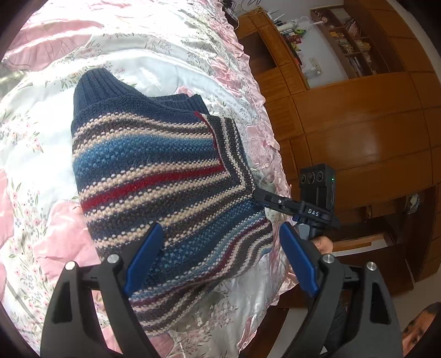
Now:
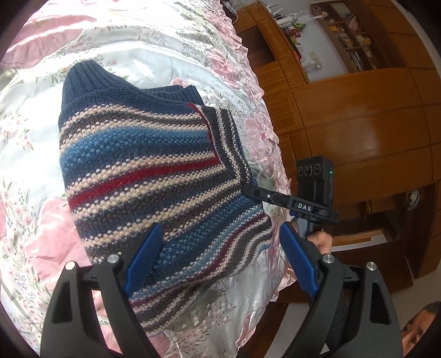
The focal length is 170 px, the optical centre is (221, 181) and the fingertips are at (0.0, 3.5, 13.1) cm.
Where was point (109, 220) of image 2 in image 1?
[123, 222]
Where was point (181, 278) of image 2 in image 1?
[189, 277]
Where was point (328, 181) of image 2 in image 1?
[330, 187]
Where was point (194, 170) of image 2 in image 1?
[201, 176]
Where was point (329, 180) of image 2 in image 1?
[331, 187]
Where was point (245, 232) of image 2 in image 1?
[247, 236]
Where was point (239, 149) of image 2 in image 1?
[242, 157]
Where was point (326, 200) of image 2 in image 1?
[328, 205]
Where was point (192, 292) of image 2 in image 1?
[197, 292]
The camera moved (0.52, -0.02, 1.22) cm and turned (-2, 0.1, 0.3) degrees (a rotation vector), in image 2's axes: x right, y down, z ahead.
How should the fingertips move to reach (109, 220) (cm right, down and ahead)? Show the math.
Match in image 1: (123, 222)
Lens distortion: too large to triangulate
Depth ≈ 9.8 cm
Right of the camera ≈ -7.9 cm
Down from the camera ≈ 2.8 cm
Offset = (right, down, depth) - fingertips = (-7.9, 2.8, 9.8) - (0.0, 3.5, 13.1) = (-7.9, -0.7, -3.3) cm
Would closing now pinch that exact spot? no
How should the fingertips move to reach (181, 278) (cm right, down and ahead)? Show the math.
Match in image 1: (189, 277)
Lens distortion: too large to triangulate
Depth ≈ 12.5 cm
Right of the camera ≈ -3.4 cm
Down from the camera ≈ 8.2 cm
Offset = (right, down, depth) - fingertips = (-3.4, 8.2, 12.5) - (0.0, 3.5, 13.1) = (-3.4, 4.7, -0.6) cm
Would closing now pinch that exact spot? no
